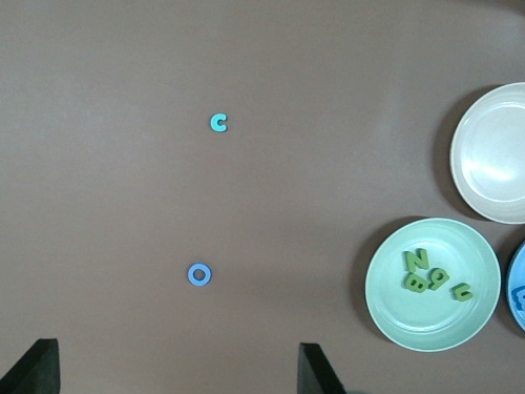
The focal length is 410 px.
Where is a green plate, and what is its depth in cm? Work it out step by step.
Location: (431, 319)
Edge pixels: (365, 285), (500, 285)
Size in pixels = 500 - 365 = 135 px
Physical size ≈ 19.7 cm
Depth = focal length · physical size / size in pixels = 410 · 19.7 / 135 = 59.8 cm
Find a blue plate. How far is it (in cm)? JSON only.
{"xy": [522, 280], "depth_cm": 60.0}
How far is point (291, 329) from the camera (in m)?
0.61
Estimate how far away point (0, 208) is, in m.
0.58
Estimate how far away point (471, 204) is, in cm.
57.9
